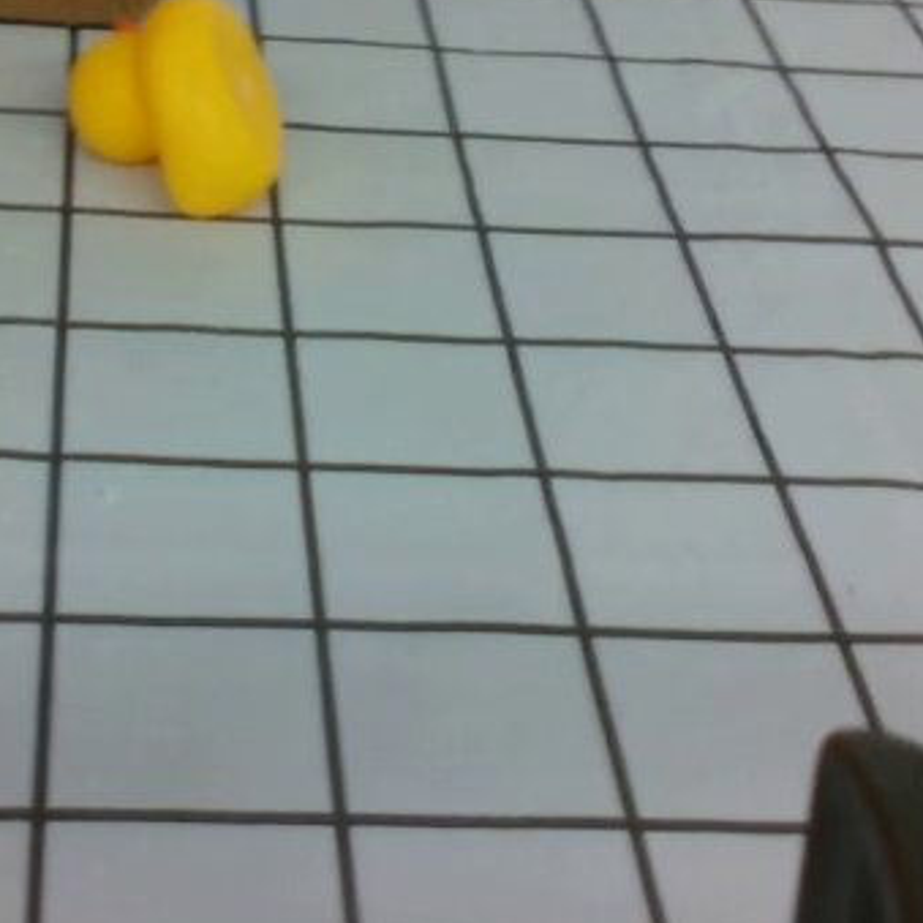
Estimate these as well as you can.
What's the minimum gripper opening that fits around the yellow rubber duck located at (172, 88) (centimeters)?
4.1 cm
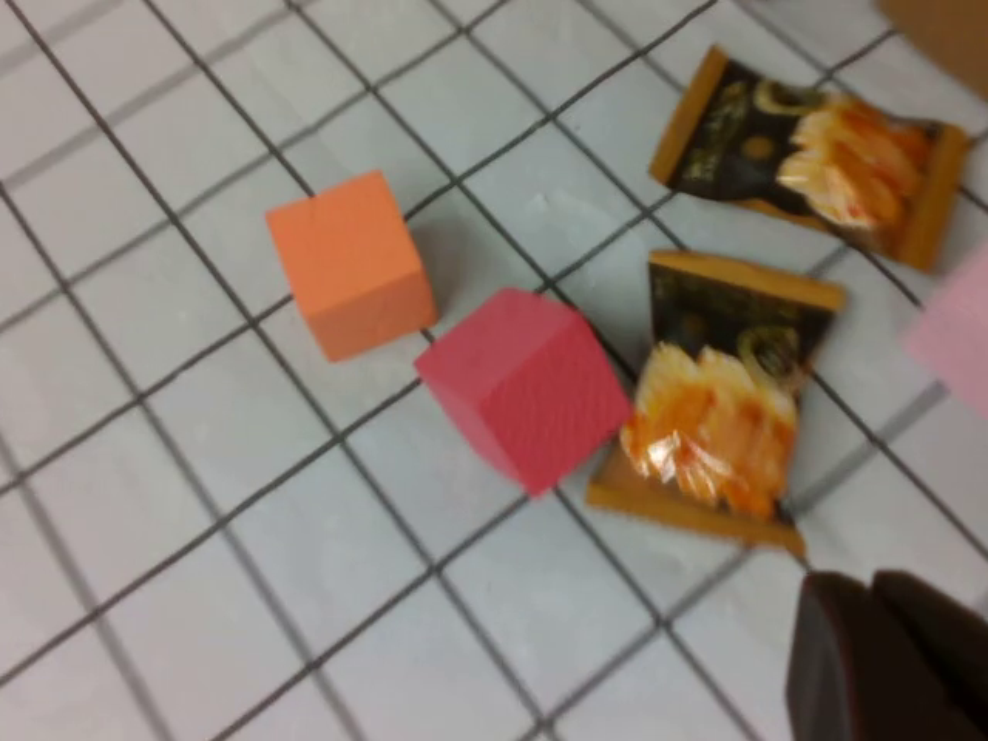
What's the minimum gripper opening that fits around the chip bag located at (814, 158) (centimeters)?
4.1 cm
